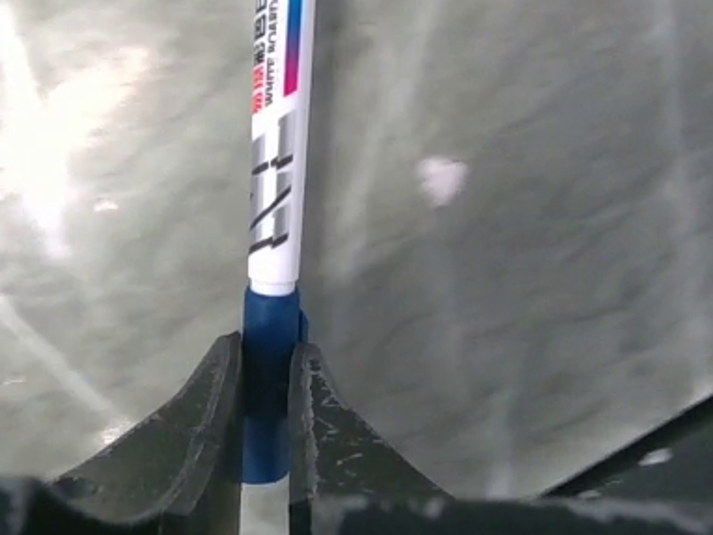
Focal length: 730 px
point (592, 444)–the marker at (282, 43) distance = 108mm
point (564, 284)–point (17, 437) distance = 124mm
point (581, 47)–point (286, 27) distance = 59mm
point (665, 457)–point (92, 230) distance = 132mm
